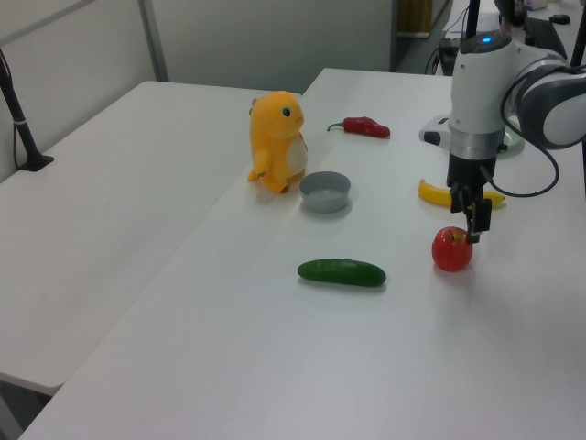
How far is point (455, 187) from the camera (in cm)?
98.1
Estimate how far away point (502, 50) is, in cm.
78.4
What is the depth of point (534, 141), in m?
0.784
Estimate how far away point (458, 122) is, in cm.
86.6
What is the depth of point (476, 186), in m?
0.923
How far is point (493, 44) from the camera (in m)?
0.792
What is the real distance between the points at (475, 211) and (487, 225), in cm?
3.7
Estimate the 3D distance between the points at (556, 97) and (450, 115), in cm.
17.6
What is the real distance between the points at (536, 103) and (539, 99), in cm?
0.7
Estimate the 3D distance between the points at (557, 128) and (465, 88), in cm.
14.4
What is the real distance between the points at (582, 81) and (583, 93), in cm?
1.7
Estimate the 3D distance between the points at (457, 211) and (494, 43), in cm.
35.3
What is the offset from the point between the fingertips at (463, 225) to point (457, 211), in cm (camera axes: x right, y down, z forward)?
-0.2, -2.7, 3.4
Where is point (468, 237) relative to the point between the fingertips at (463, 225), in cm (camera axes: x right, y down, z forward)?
-0.7, 2.0, -4.8
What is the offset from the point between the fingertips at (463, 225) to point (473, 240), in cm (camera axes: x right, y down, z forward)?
0.2, 2.5, -5.0
